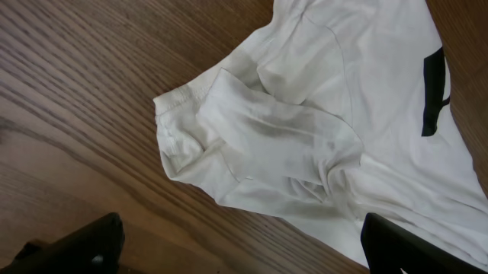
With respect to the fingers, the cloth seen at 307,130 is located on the right.
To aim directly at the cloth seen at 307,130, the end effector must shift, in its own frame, down.
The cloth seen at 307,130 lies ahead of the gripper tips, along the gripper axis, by 5.7 inches.
